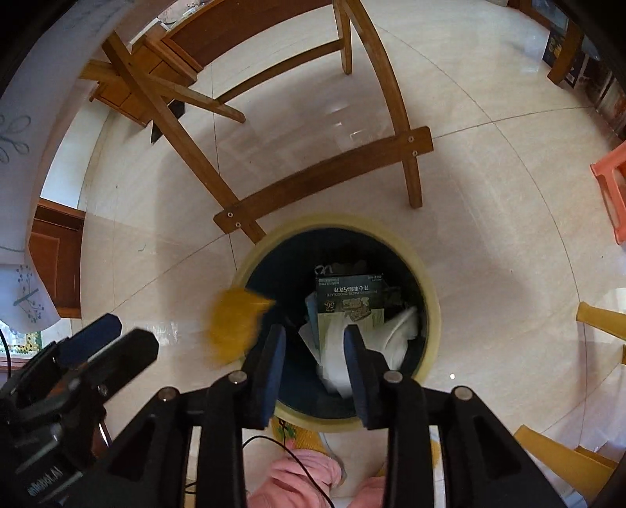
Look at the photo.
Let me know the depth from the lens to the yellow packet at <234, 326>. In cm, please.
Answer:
19.9 cm.
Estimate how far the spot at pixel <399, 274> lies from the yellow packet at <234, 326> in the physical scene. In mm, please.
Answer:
194 mm.
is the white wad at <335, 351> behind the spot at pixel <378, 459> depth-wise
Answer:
No.
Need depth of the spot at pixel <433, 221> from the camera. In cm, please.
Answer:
43.6 cm.
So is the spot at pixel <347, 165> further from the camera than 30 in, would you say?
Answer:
No.
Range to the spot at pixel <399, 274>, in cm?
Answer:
27.6 cm.
